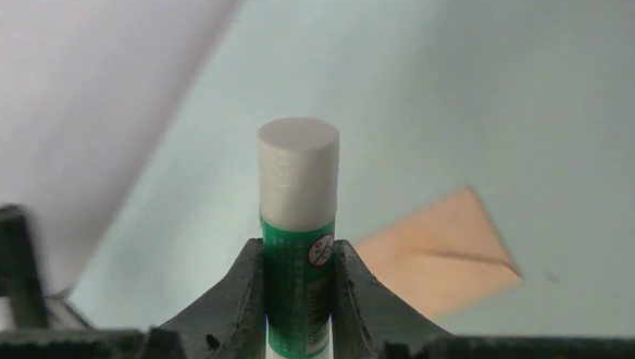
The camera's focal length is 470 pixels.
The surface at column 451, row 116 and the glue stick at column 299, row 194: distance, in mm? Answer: 475 mm
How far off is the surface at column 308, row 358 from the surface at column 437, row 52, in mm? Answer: 541 mm
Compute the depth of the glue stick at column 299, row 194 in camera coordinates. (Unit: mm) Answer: 107 mm
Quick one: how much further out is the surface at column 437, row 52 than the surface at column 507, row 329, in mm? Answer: 187 mm
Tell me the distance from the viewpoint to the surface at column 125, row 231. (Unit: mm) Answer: 770 mm
